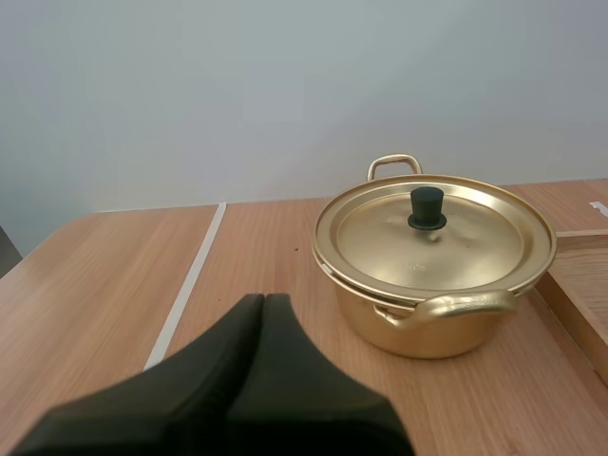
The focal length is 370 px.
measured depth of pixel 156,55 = 40.4 cm.
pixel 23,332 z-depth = 32.3 cm.
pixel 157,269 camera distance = 38.7 cm.
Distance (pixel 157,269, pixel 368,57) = 32.1 cm.
